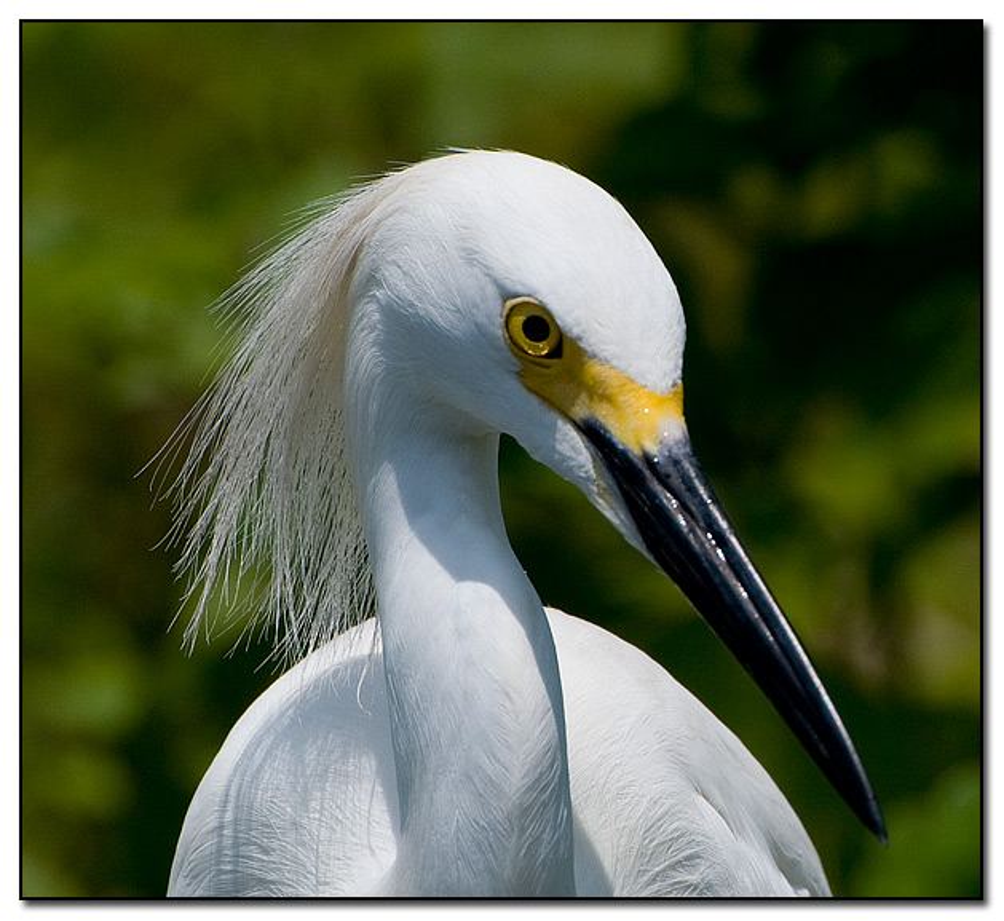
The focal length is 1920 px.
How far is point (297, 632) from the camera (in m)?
0.371
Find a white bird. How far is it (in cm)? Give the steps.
Pixel: (457, 605)
Endpoints: (399, 171), (546, 893)
Span in the image = √((546 − 399)² + (893 − 171)²) = 737 px
Physical span ≈ 12.5 cm
Distance from the camera = focal length × physical span / span in the image = 1920 × 12.5 / 737 = 32.6 cm
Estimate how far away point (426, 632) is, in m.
0.323
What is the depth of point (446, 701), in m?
0.322
